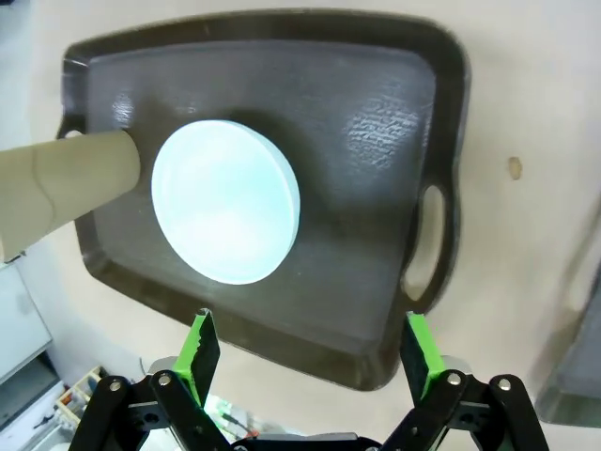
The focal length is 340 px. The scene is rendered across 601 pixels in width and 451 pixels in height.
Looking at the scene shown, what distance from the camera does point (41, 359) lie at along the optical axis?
12.732 feet

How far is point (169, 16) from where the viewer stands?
0.237m

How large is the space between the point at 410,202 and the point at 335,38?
12.1cm

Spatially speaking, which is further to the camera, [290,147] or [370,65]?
[290,147]

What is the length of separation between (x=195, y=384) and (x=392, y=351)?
19.5cm

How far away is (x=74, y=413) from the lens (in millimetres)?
2362

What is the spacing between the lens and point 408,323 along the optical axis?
4.98 inches

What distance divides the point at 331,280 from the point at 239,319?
11.2cm

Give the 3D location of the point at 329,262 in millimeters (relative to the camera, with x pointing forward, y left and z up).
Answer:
(265, -19, -24)

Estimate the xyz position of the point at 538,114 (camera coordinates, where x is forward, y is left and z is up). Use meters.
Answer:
(0.172, -0.148, 0.075)

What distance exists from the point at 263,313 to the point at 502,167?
23.9cm

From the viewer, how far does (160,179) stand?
23.0 centimetres

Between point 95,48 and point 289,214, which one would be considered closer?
point 289,214

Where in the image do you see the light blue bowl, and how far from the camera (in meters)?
(225, 201), 0.217 meters

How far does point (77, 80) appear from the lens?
293 millimetres

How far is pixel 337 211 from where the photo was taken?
0.247 metres

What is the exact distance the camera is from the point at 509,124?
0.183 metres
